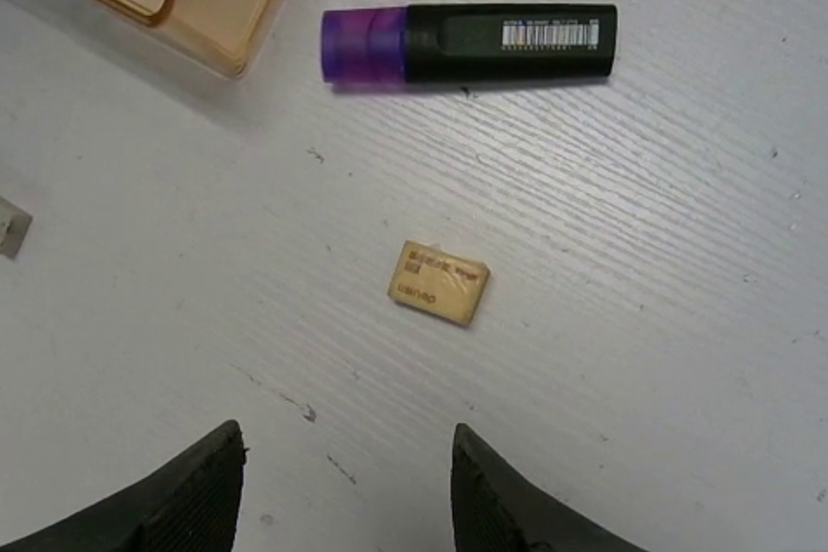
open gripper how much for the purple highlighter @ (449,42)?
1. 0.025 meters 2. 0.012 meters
1
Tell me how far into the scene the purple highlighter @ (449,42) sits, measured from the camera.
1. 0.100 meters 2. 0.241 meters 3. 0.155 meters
2
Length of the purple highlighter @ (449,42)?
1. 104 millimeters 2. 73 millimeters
1
